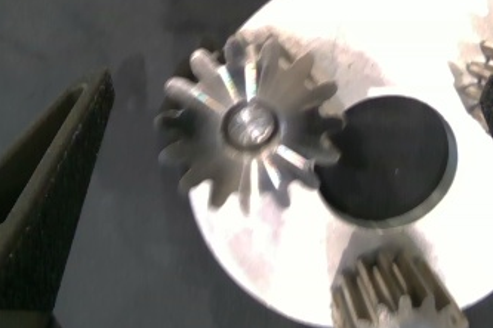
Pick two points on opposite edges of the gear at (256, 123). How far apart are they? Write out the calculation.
Real size ≈ 5.1 cm
Edge pixels: (157, 119), (339, 127)
Size in the image = sqrt((339 - 157)^2 + (127 - 119)^2) = 182 px
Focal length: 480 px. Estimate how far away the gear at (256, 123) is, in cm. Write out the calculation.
Depth = focal length * real size / size in the image = 480 * 5.1 / 182 = 13.5 cm
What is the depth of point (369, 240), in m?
0.176
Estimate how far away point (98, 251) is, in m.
0.179
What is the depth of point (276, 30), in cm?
15.4
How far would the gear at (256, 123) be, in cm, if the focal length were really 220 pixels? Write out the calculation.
Depth = focal length * real size / size in the image = 220 * 5.1 / 182 = 6.2 cm
